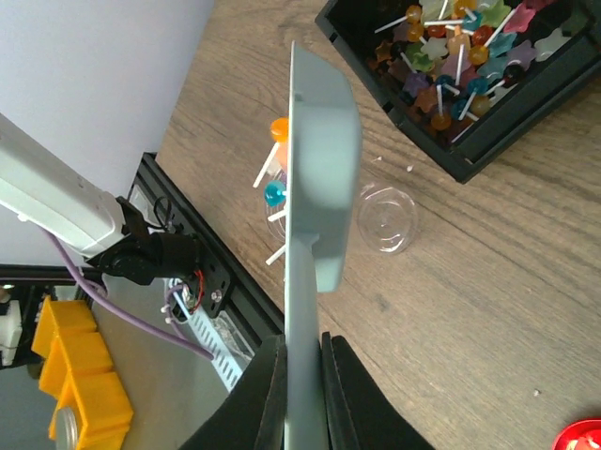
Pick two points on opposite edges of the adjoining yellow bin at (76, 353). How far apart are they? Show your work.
True size: about 13.7 cm
Opposite edges: (41, 373), (102, 340)
Apparent size = sqrt((102 - 41)^2 + (373 - 340)^2) = 69 px
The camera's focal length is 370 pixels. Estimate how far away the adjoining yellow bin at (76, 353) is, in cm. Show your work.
Distance from the camera = focal length * true size / apparent size = 370 * 13.7 / 69 = 73.5 cm
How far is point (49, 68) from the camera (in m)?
0.565
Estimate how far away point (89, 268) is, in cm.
77.8
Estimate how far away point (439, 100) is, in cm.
28.5
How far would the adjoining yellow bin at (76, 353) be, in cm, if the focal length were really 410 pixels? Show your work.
Distance from the camera = focal length * true size / apparent size = 410 * 13.7 / 69 = 81.4 cm
